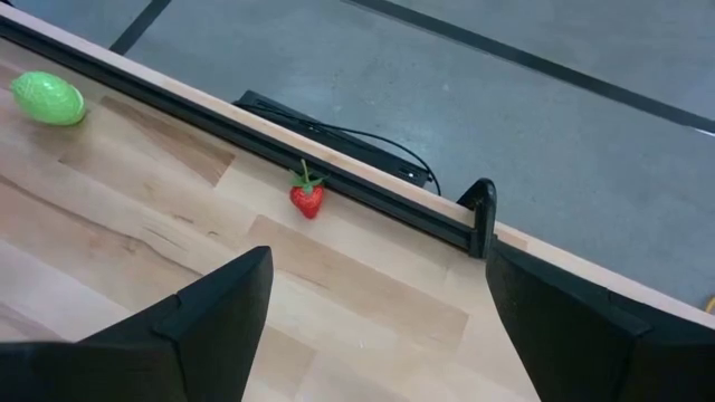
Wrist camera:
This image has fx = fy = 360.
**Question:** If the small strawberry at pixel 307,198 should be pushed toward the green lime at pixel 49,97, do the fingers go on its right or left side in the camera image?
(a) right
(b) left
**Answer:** a

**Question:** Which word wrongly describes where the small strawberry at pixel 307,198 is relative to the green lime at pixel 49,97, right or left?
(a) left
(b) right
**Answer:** a

